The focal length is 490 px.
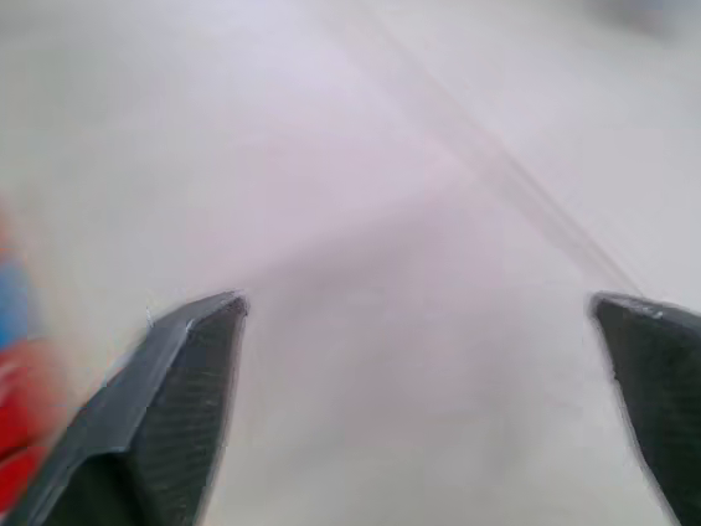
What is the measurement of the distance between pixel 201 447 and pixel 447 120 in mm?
200

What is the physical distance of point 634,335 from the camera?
0.275 ft

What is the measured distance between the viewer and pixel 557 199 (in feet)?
0.69

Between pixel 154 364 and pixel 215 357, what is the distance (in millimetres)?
15

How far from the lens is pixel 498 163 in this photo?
221mm

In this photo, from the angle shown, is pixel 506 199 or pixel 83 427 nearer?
pixel 83 427

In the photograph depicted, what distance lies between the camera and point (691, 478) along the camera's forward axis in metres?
0.07

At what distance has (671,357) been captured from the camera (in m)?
0.07

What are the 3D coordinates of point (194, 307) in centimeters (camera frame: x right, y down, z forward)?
(-2.7, 0.7, 8.2)

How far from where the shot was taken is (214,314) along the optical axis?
8.1 centimetres

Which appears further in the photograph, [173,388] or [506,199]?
[506,199]

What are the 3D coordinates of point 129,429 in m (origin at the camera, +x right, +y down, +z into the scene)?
(-0.026, 0.020, 0.057)

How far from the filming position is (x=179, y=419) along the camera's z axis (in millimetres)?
67

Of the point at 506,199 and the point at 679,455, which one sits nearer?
the point at 679,455

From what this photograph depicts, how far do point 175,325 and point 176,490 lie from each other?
0.076 feet

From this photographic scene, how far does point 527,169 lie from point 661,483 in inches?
6.53

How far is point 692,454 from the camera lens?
0.07 m

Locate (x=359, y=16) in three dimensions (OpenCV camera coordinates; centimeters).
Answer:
(0.5, -13.8, 27.3)

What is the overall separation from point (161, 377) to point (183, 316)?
0.046ft

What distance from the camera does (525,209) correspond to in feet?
0.67
